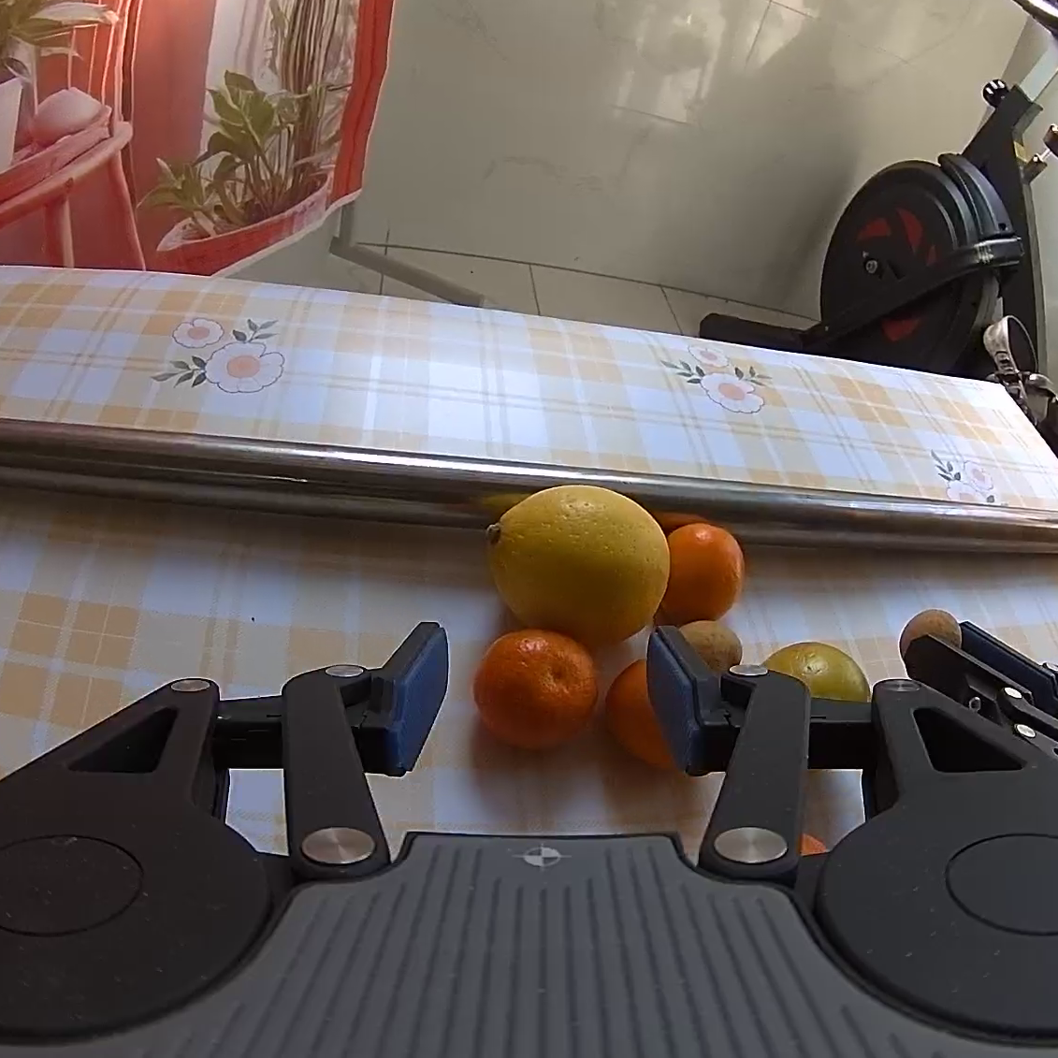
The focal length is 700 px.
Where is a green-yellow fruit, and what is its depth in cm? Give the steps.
Location: (580, 561)
Endpoints: (488, 531), (664, 590)
Size in the image = sqrt((664 - 488)**2 + (590 - 531)**2) = 186 px
Actual size ~ 6.2 cm
Depth = focal length * actual size / size in the image = 700 * 6.2 / 186 = 23.3 cm
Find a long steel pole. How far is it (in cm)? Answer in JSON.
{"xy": [137, 464], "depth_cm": 23.0}
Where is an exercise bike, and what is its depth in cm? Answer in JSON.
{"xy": [933, 253], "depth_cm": 101.6}
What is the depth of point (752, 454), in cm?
35.8
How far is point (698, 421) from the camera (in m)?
0.366
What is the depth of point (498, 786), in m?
0.207
